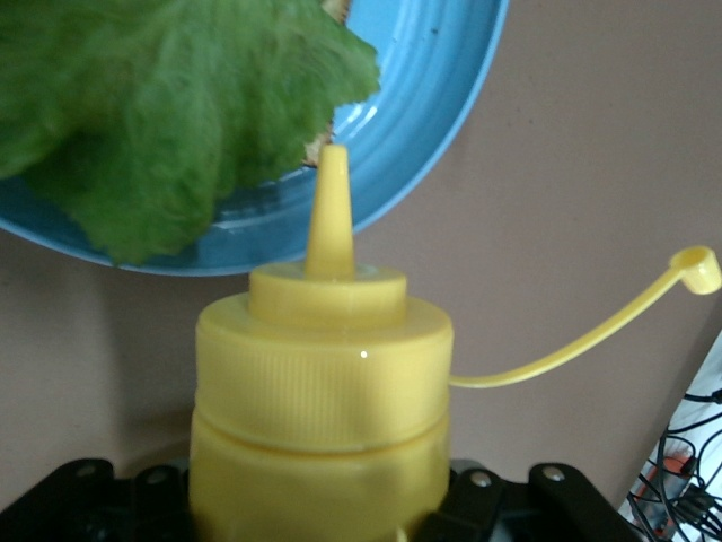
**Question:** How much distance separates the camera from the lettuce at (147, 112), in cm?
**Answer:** 12.0 cm

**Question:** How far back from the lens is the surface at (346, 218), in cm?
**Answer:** 9.6 cm

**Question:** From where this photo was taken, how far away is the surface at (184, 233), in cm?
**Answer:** 13.1 cm

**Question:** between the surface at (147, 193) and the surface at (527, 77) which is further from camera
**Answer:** the surface at (527, 77)

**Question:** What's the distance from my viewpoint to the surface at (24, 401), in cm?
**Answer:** 17.9 cm

